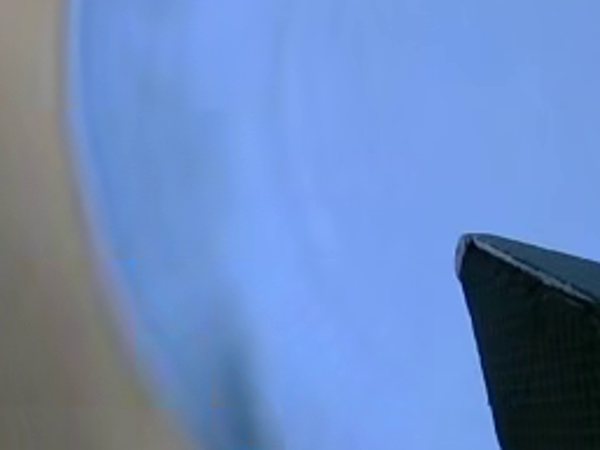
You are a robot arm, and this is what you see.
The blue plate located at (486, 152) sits seventeen centimetres from the camera.
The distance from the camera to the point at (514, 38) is eighteen centimetres.
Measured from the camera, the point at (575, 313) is eight centimetres away.
